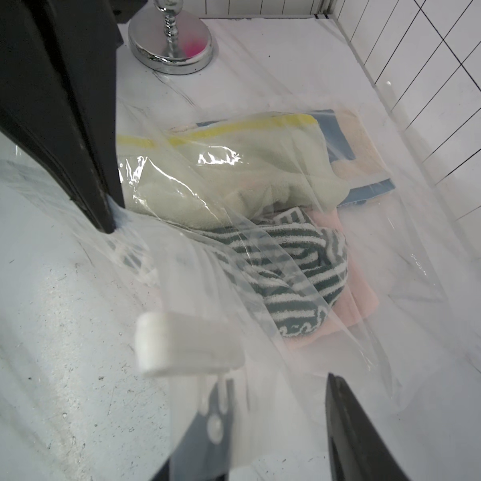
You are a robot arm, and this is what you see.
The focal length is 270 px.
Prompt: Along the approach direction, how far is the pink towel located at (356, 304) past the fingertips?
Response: Roughly 260 mm

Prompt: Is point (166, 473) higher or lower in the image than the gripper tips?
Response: Lower

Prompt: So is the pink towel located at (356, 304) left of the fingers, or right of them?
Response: Right

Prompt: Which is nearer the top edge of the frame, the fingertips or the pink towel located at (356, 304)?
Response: The pink towel located at (356, 304)

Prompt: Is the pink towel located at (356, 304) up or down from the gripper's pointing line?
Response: Down

